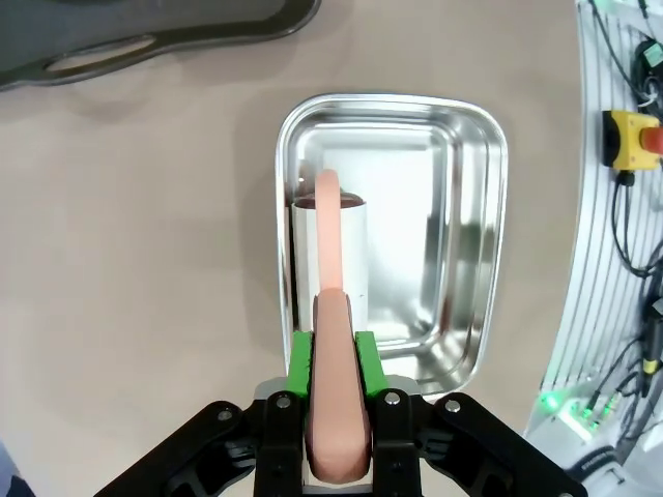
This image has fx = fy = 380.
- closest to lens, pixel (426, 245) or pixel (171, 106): Pixel (171, 106)
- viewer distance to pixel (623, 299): 49.4 cm
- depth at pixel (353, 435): 9.7 cm
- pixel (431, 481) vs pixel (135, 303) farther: Pixel (431, 481)
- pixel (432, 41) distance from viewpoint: 22.1 cm
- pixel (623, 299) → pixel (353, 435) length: 62.8 cm
